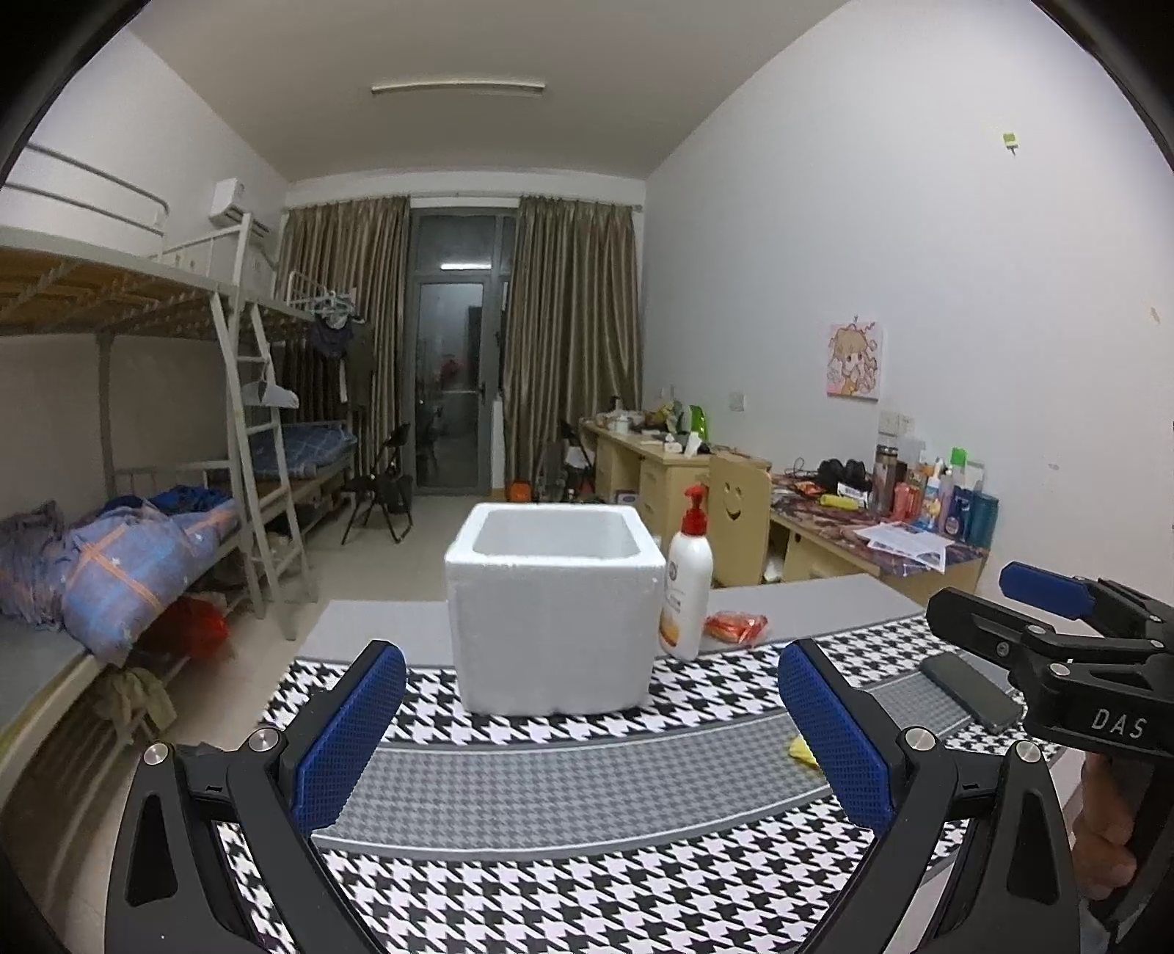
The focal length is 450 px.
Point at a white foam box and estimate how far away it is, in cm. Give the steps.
Pixel: (556, 591)
Edges: (449, 608), (659, 611)
Span in pixels = √((659 - 449)² + (611 - 608)²) = 210 px
Real span ≈ 17.0 cm
Depth = focal length · real span / span in pixels = 450 · 17.0 / 210 = 36.4 cm
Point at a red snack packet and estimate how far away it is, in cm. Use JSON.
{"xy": [731, 627], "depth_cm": 52.3}
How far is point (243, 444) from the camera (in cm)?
131.2
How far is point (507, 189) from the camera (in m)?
3.19
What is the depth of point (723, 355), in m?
2.45
